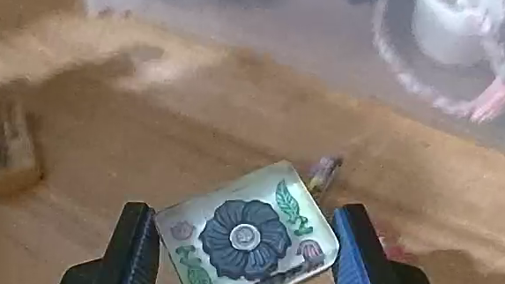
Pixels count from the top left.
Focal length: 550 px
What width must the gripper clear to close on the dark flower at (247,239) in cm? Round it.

2 cm

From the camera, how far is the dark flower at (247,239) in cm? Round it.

11 cm

